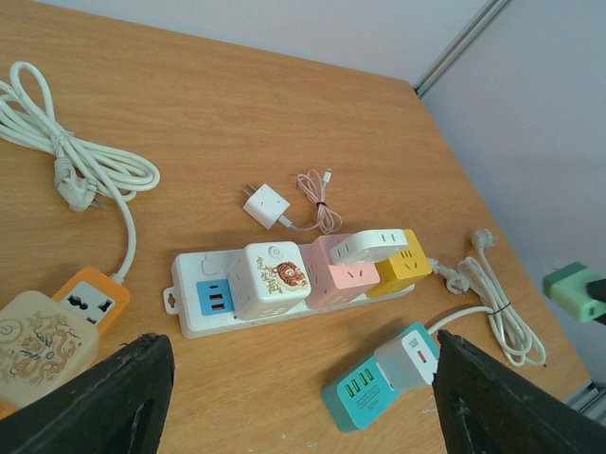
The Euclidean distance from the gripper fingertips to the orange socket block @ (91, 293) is 27 centimeters.
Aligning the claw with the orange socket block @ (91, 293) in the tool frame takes 18 centimeters to the left and 11 centimeters down.
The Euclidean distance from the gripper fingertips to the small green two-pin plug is 34 centimeters.
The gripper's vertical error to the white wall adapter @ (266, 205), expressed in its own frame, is 10 centimeters down.
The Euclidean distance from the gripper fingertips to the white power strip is 28 centimeters.
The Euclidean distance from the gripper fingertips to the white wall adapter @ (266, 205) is 36 centimeters.
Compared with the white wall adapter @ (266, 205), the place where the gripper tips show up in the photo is lower.
